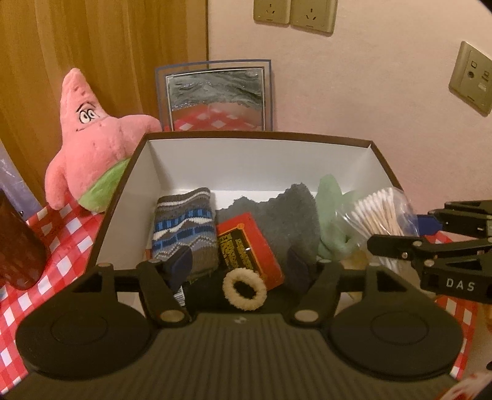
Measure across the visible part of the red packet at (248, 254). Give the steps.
Actual span ≈ 5.7 cm
Edge pixels: (227, 266), (268, 244)
Apparent span = √((268 − 227)² + (266 − 244)²) = 47 px
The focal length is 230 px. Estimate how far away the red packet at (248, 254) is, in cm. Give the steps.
Depth = focal length × actual span ÷ apparent span = 230 × 5.7 ÷ 47 = 27.9 cm
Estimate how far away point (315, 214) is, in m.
0.28
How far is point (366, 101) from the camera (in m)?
0.33
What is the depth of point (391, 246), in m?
0.14
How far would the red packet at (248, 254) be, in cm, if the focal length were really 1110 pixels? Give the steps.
Depth = focal length × actual span ÷ apparent span = 1110 × 5.7 ÷ 47 = 134.6 cm
